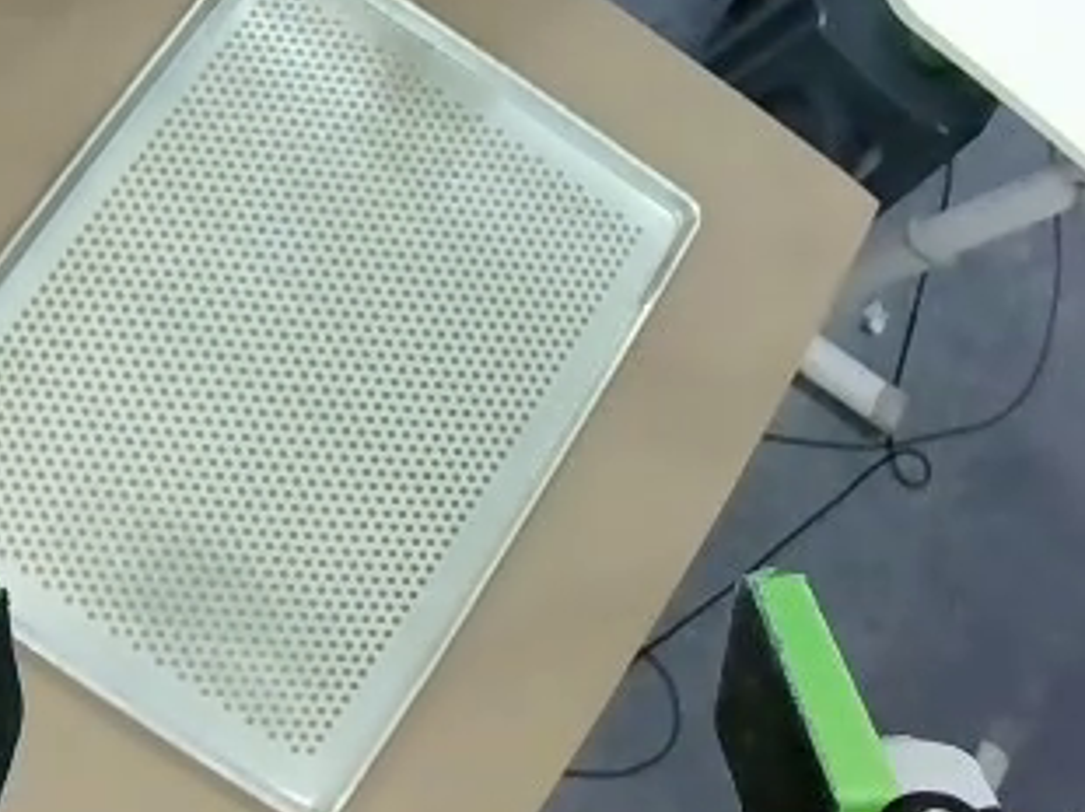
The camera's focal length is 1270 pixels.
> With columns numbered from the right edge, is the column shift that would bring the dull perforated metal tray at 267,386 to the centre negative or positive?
Negative
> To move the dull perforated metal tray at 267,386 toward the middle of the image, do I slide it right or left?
Right
